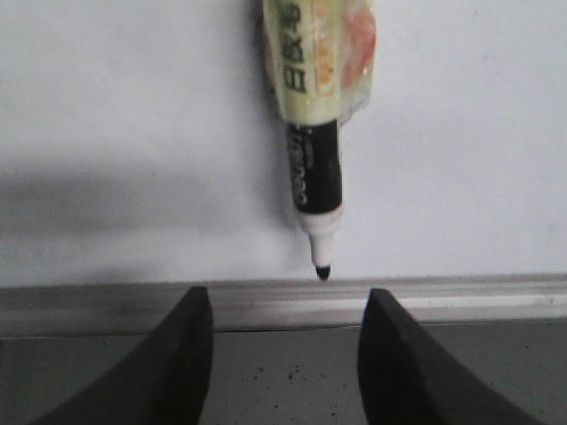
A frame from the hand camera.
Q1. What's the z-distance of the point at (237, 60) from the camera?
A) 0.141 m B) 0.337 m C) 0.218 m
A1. A

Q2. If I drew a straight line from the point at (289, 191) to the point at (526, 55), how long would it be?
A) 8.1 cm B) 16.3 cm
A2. A

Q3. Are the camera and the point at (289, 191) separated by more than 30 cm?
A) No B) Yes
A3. A

